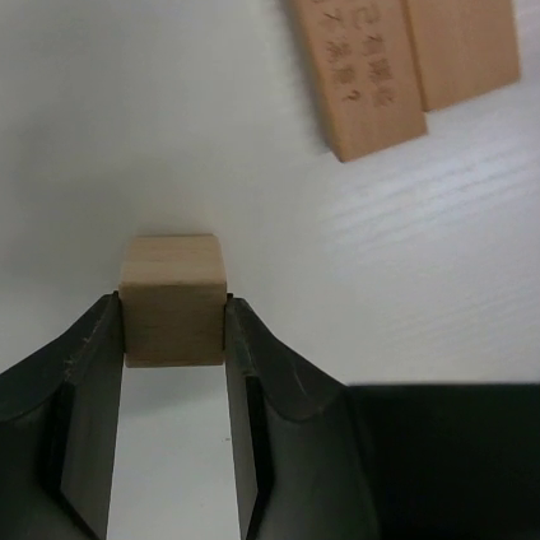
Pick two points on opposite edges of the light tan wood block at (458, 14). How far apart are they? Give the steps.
Real size ≈ 2.4 cm
Edge pixels: (410, 24), (512, 5)
Size in the image = √((512 - 410)² + (24 - 5)²) = 104 px
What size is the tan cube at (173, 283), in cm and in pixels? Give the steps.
Real size ≈ 3.9 cm
Edge pixels: (173, 237), (173, 366)
Size in the image = 366 - 237 = 129 px
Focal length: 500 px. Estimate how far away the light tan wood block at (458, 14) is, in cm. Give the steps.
Distance from the camera = focal length · real size / size in the image = 500 · 2.4 / 104 = 11.5 cm
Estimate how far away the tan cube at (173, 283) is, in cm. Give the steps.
Distance from the camera = focal length · real size / size in the image = 500 · 3.9 / 129 = 15.1 cm
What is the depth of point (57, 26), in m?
0.137
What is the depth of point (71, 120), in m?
0.149
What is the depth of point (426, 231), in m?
0.161
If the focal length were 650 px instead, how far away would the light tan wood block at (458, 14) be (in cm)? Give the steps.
Distance from the camera = focal length · real size / size in the image = 650 · 2.4 / 104 = 15.0 cm
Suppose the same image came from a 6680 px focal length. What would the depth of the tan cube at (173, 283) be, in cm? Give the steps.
Distance from the camera = focal length · real size / size in the image = 6680 · 3.9 / 129 = 202.0 cm
